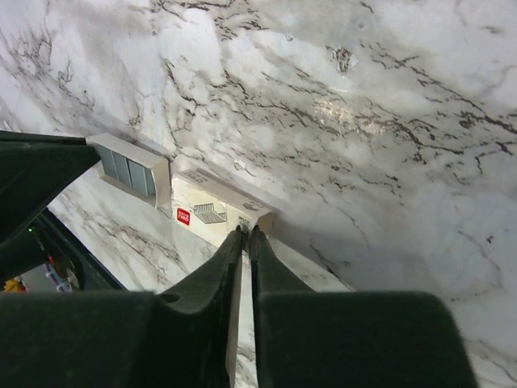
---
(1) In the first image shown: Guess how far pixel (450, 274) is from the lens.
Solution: Depth: 109 millimeters.
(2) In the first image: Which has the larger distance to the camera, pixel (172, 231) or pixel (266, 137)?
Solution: Pixel (172, 231) lies farther out.
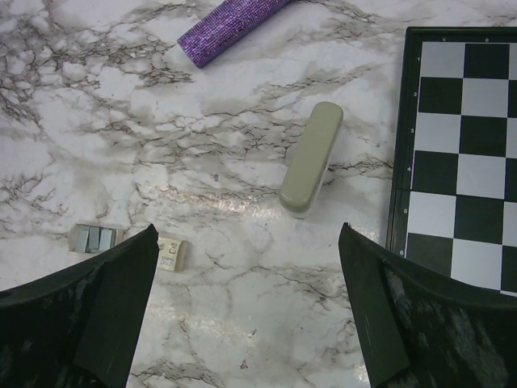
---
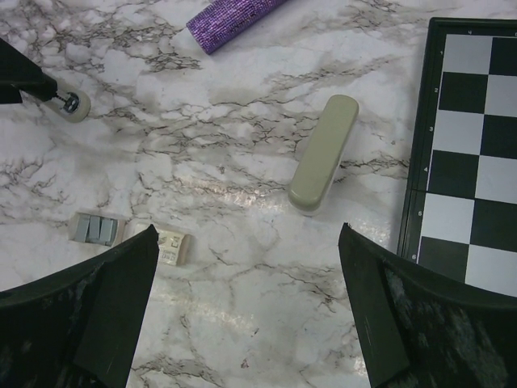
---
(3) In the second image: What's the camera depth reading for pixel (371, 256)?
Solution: 108 millimeters or so.
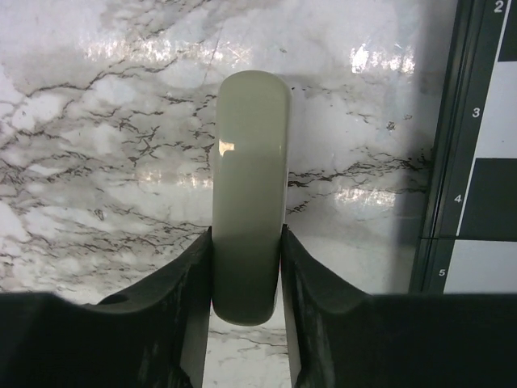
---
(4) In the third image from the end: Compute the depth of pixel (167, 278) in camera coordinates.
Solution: Estimated at 323 millimeters.
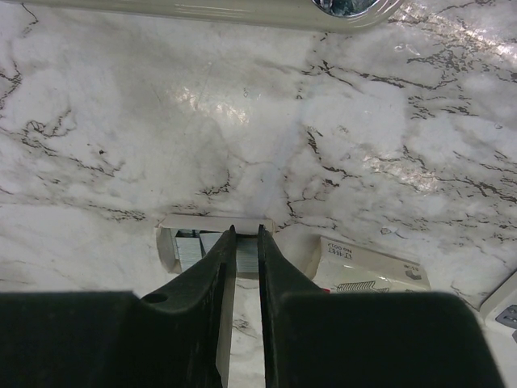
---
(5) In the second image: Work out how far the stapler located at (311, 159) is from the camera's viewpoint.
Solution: Its depth is about 269 millimeters.
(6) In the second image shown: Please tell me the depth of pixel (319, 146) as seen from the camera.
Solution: I'd say 272 millimeters.
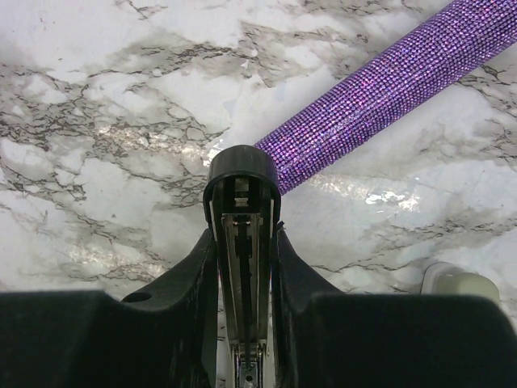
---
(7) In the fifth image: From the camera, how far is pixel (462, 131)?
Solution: Roughly 125 millimeters from the viewpoint.
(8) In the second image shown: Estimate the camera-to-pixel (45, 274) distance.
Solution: 353 millimeters, roughly.
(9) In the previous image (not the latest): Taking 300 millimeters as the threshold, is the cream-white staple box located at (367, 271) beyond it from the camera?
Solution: No
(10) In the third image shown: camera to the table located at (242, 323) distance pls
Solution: Somewhere near 292 millimeters.
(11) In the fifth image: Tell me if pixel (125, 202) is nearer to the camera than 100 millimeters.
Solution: No
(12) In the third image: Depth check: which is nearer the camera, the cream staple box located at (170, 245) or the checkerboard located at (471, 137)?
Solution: Should be the checkerboard.
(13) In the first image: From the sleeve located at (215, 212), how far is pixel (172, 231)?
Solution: roughly 78 millimeters
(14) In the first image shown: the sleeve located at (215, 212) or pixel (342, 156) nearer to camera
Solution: That would be pixel (342, 156).
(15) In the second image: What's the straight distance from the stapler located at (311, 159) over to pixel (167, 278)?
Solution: About 189 millimeters apart.
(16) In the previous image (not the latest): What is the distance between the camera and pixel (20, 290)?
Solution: Pixel (20, 290) sits about 215 millimeters away.
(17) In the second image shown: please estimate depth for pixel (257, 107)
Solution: Estimated at 338 millimeters.
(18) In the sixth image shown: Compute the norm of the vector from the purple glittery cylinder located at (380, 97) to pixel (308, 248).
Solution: About 107 millimeters.
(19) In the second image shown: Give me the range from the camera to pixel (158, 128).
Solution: Looks like 358 millimeters.
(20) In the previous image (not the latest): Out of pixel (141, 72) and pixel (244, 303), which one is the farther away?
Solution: Pixel (244, 303) is farther.
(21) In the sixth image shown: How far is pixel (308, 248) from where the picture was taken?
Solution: I'd estimate 220 millimeters.
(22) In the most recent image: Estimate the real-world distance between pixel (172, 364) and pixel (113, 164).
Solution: It comes to 183 millimeters.
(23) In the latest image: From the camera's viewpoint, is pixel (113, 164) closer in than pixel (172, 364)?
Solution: No
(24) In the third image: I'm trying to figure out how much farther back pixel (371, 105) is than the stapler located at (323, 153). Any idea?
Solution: 44 millimeters farther.
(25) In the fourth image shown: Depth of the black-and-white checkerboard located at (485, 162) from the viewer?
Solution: I'd estimate 127 millimeters.
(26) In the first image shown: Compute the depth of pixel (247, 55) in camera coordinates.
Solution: Roughly 125 millimeters from the viewpoint.
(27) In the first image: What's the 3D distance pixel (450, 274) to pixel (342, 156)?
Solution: Close to 55 millimeters.
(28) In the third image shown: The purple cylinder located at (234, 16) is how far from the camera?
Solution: The camera is 313 millimeters from the purple cylinder located at (234, 16).
